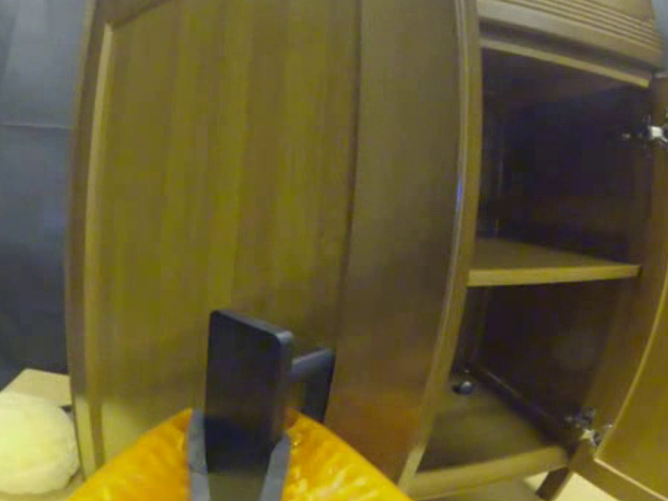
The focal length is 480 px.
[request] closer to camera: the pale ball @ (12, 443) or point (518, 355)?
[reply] I'd say the pale ball @ (12, 443).
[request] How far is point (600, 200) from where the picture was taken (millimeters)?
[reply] About 540 millimeters from the camera.
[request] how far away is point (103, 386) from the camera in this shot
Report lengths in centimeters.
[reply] 33.4 centimeters, roughly.
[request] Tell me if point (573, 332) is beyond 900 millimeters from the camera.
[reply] no
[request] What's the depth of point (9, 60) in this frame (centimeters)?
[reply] The camera is 71.3 centimeters from point (9, 60).
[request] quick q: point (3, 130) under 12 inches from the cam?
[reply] no
